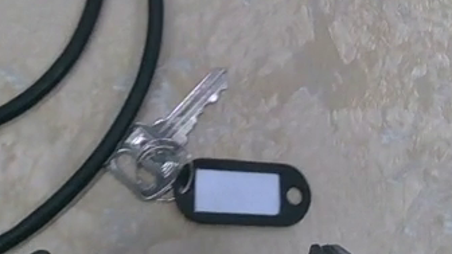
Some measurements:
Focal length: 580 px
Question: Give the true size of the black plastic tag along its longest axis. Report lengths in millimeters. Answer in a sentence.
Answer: Measured along its longest side, the black plastic tag is about 48mm.

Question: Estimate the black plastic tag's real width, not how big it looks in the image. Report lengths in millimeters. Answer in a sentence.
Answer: The estimated width of the black plastic tag is 21mm.

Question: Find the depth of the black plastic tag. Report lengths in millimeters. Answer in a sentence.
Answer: The distance between the lens and the black plastic tag is 194mm.

